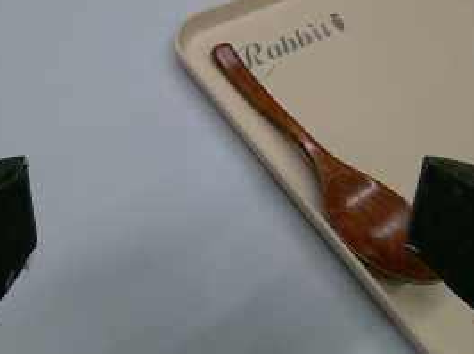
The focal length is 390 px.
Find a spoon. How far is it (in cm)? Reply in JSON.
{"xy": [325, 169], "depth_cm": 20.5}
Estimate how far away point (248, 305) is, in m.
0.179
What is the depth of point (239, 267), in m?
0.189
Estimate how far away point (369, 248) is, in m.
0.178
